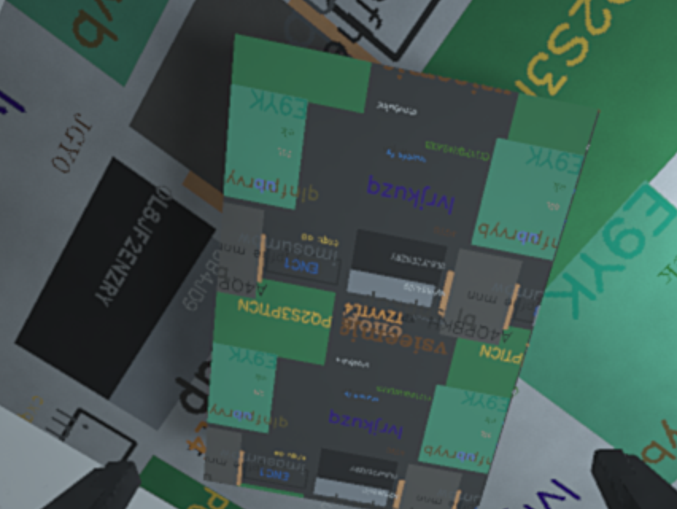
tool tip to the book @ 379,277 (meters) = 0.10
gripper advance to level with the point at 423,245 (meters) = 0.10
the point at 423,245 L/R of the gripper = right
